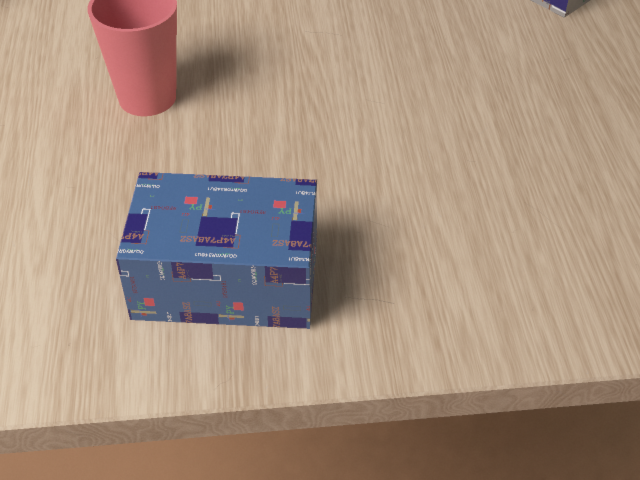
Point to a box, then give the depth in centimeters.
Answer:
(220, 250), 57.0 centimeters

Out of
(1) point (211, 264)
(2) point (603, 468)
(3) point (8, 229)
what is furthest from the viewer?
(2) point (603, 468)

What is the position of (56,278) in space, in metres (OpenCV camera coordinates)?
(-0.176, 0.026, 0.634)

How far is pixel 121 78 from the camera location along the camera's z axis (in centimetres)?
71.7

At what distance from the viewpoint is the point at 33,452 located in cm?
158.5

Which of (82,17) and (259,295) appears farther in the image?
(82,17)

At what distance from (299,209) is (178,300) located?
0.095 m

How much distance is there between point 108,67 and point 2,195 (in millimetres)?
125

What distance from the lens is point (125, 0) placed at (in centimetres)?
72.6

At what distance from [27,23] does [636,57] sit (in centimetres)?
52.6

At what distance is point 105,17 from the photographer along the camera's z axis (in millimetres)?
720

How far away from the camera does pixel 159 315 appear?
604 mm

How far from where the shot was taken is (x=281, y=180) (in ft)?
2.005

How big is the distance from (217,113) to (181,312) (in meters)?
0.209

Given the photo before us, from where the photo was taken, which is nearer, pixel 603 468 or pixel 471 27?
pixel 471 27

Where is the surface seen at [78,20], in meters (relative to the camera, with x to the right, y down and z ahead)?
(-0.212, -0.193, 0.834)

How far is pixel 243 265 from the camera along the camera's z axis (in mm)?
564

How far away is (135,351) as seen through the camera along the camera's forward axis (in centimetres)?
59.4
